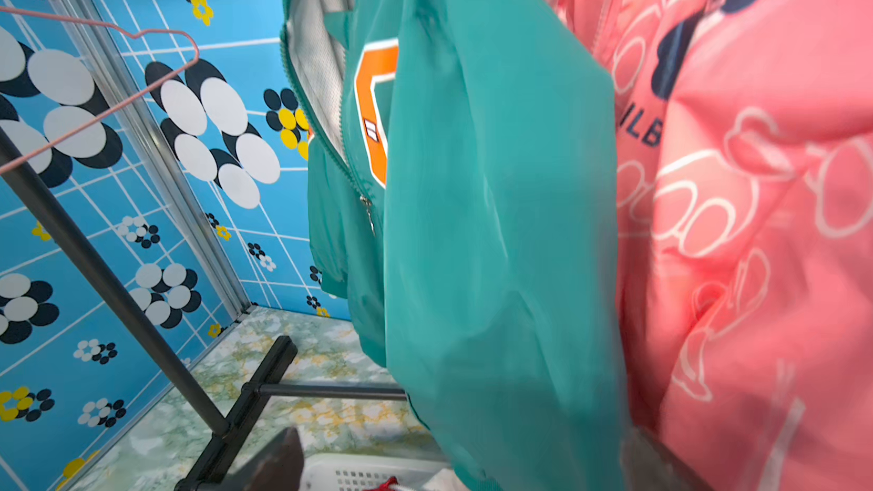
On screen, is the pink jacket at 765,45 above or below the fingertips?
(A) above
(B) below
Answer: (A)
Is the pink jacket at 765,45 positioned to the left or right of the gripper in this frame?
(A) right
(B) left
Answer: (A)
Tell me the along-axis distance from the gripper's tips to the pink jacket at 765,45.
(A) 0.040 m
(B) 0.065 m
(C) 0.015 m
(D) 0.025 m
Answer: (A)
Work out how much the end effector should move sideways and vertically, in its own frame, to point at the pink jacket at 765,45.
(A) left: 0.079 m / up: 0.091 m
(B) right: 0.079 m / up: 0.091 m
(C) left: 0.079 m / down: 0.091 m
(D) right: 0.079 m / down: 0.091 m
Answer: (B)
